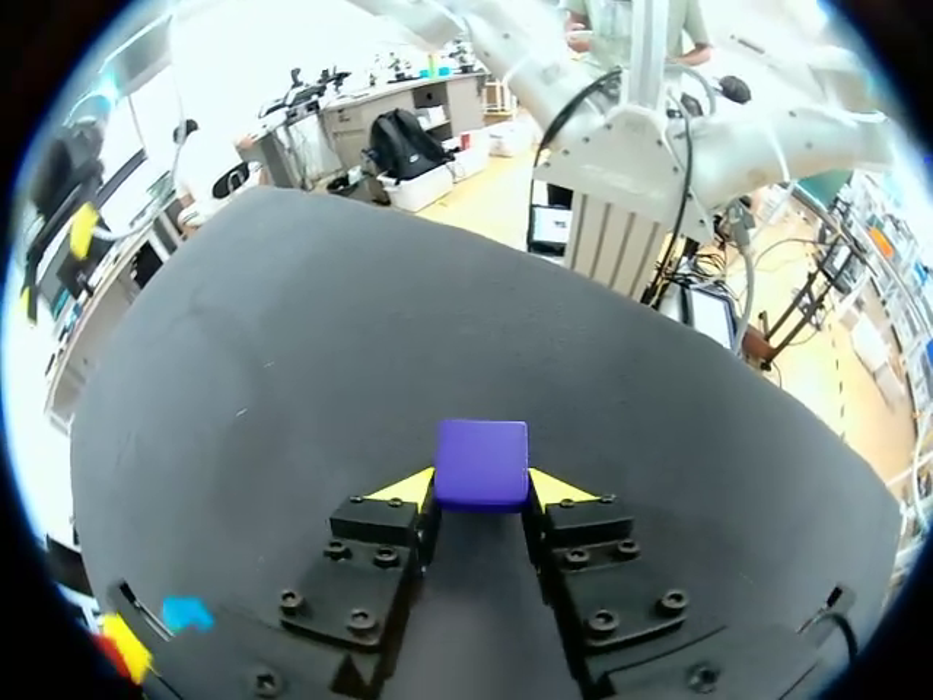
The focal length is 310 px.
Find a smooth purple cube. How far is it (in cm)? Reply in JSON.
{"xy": [481, 464], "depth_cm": 9.4}
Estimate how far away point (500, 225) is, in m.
1.484
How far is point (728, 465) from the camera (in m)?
0.117
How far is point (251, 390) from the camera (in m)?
0.162
